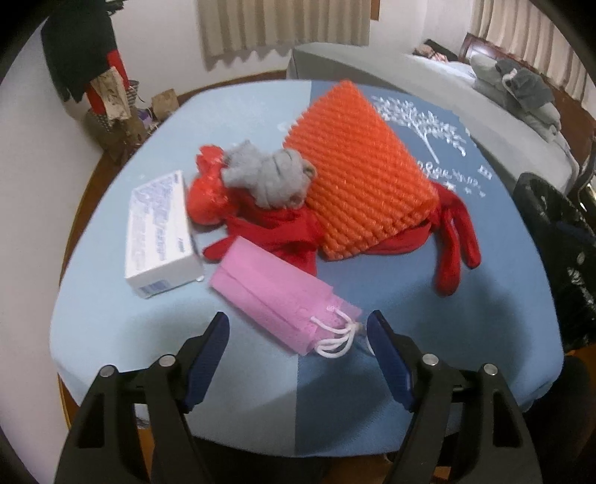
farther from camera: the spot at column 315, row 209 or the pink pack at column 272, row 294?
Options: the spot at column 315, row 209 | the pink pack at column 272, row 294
the spot at column 315, row 209
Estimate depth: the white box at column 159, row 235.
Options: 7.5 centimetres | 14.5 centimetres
14.5 centimetres
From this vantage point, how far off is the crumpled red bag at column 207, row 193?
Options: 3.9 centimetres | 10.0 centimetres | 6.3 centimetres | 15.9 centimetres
15.9 centimetres
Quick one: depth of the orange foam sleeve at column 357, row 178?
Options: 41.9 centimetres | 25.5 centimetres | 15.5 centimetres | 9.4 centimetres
15.5 centimetres
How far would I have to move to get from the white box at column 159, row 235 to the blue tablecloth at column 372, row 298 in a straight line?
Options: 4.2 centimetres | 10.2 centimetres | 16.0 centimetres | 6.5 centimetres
16.0 centimetres
